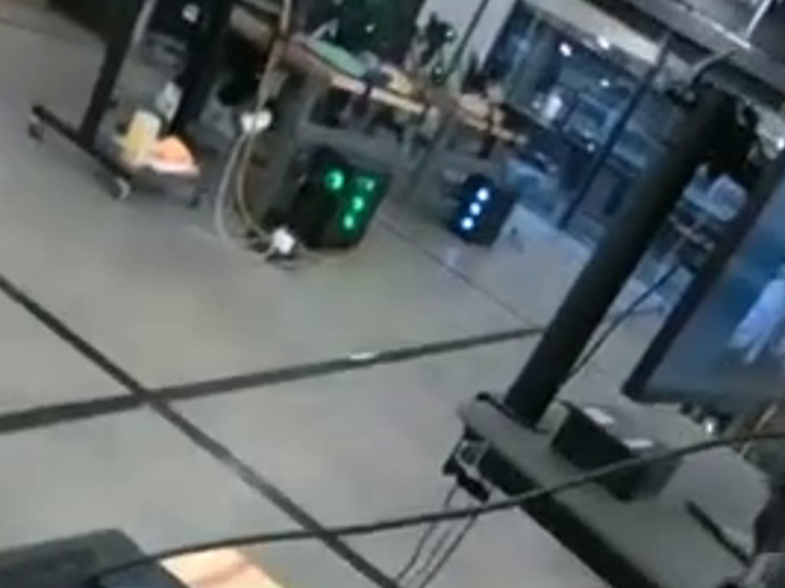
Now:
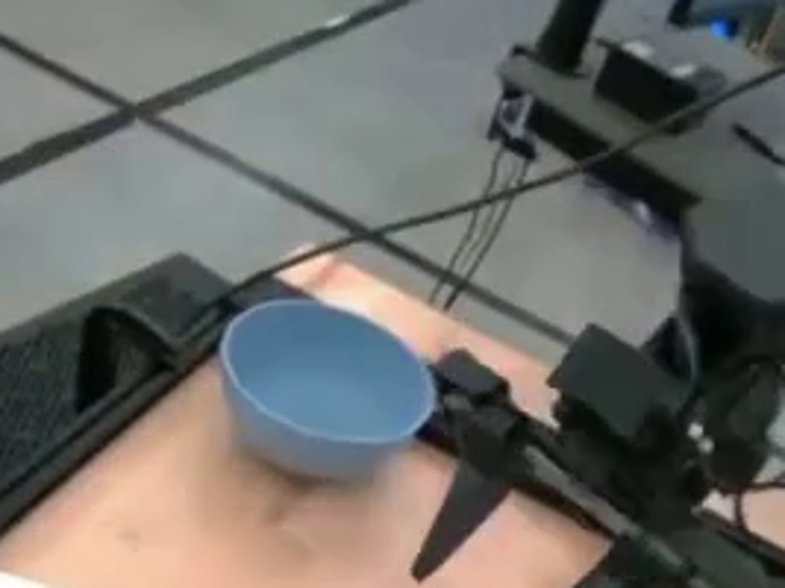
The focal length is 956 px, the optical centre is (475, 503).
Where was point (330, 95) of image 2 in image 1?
[339, 417]
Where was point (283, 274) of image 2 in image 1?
[172, 564]
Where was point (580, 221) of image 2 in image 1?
[555, 573]
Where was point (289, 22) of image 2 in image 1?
[318, 350]
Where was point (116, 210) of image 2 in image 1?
[98, 480]
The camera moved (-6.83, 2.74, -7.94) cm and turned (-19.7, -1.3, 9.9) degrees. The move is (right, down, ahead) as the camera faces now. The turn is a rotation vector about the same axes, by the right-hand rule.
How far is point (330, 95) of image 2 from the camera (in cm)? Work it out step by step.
In image 1: (339, 417)
Lens distortion: small
Without the rotation = (339, 417) rotated by (19.7, 1.3, -9.9) degrees = (306, 90)
Disparity in x = 306 − 330 = -24 px
Pixels from centre = 306 − 475 = -169 px
Depth = (focal length × move right − pixels from centre × move ahead) ÷ disparity = (956 × (-6.83) − (-169) × (-7.94)) ÷ (-24) = (-6529.48 − 1341.86) ÷ (-24) = -7871.34 ÷ (-24) = 328.0 cm
